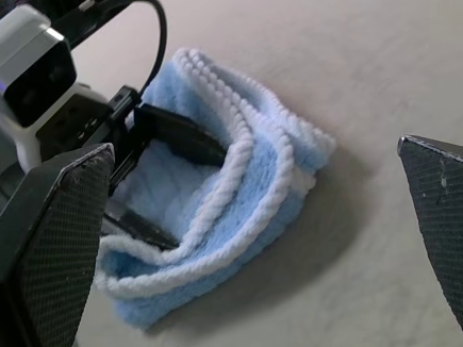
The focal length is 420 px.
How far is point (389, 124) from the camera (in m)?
0.202
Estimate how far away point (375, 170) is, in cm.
18.5
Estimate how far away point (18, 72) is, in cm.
19.5
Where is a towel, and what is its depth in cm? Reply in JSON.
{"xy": [235, 194], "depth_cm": 19.1}
